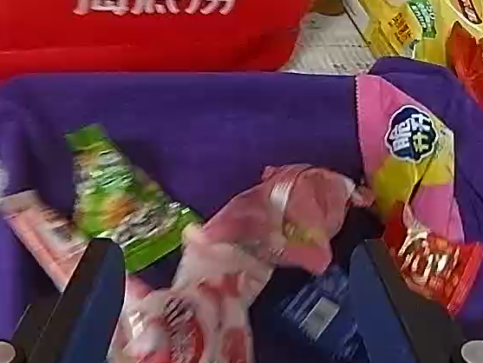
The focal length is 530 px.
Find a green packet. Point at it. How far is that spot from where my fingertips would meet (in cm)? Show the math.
Where the fingertips would meet: at (236, 254), depth ≈ 13.1 cm
Green packet: at (123, 203), depth ≈ 25.9 cm
Ahead = object depth - fingertip depth = 25.9 - 13.1 = 12.8 cm
Right of the fingertips ≈ -5.6 cm
Down from the fingertips ≈ 0.9 cm
Total distance = √(ahead² + right² + down²) = √(12.8² + (-5.6)² + 0.9²) = 14.0 cm
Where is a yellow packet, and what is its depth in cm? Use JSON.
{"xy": [407, 16], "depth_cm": 43.4}
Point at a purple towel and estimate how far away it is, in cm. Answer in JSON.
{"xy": [205, 133], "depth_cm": 34.8}
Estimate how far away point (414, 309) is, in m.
0.087
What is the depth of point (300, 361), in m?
0.260
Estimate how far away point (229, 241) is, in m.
0.273
